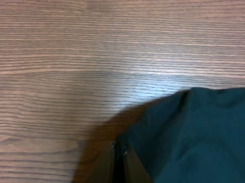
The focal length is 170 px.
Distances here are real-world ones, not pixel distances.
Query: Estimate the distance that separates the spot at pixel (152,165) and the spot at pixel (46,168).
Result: 5.0 inches
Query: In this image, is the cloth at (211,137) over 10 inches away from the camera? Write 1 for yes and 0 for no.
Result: 0
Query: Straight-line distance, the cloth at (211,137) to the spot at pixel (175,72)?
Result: 3.6 inches
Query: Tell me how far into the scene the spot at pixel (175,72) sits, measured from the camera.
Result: 8.6 inches
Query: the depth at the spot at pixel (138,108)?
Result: 8.3 inches
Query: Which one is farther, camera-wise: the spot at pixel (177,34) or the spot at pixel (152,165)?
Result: the spot at pixel (177,34)
